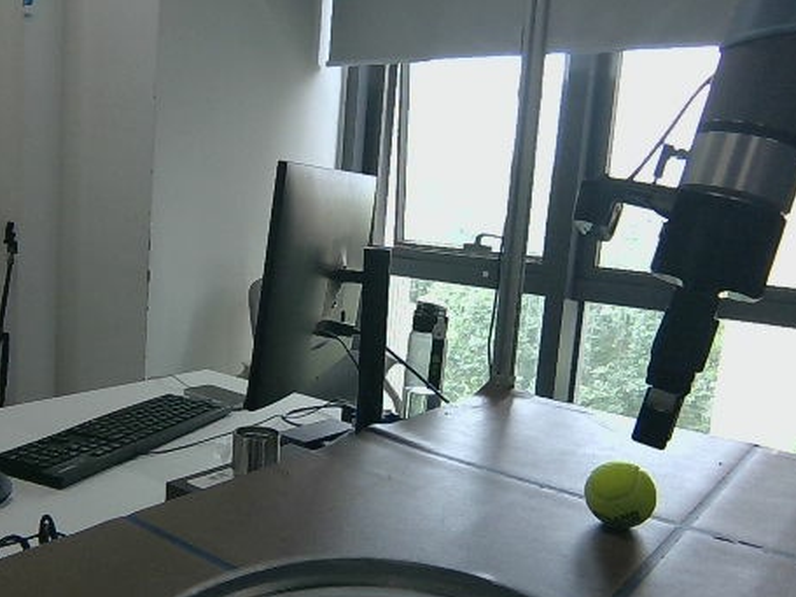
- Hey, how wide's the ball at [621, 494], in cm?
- approximately 6.5 cm
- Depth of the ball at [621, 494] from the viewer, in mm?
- approximately 799 mm
